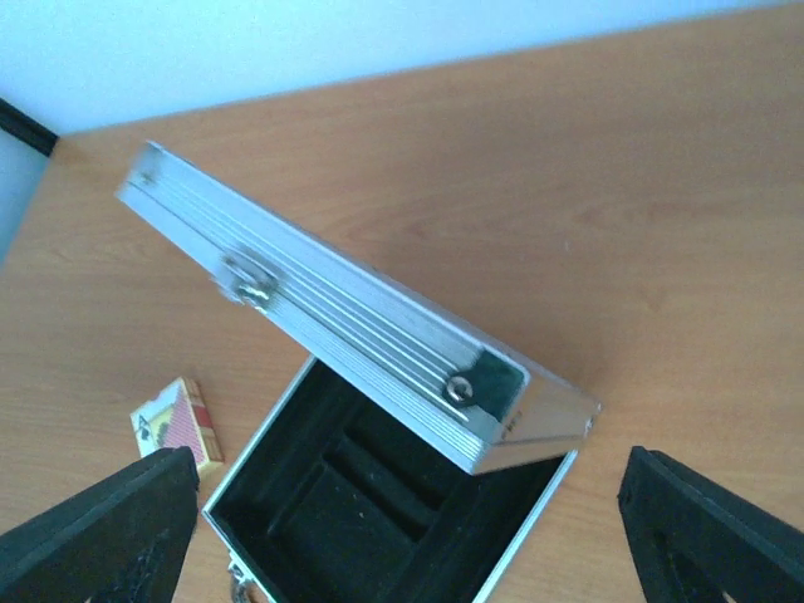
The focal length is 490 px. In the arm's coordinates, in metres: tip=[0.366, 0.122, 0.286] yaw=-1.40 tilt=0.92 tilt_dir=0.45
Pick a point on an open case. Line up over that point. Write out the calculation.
Open case: at (366, 329)
Spot straight below the gripper: (546, 508)
Error right in the picture ≈ -0.025 m
Error up in the picture ≈ 0.045 m
Picture right, in the arm's axes = (cos(yaw), sin(yaw)) = (cos(-1.40), sin(-1.40)) = (0.170, -0.985)
Picture up, in the arm's axes = (-sin(yaw), cos(yaw)) = (0.985, 0.170)
Move = error right · picture right + error up · picture up = -0.025 · (0.170, -0.985) + 0.045 · (0.985, 0.170) = (0.040, 0.032) m
Target = tip + move = (0.366, 0.122) + (0.040, 0.032) = (0.406, 0.154) m
Length of the move = √(0.040² + 0.032²) = 0.051 m
Lined up to begin with (within 0.02 m)? 0.051 ≥ 0.02, so no
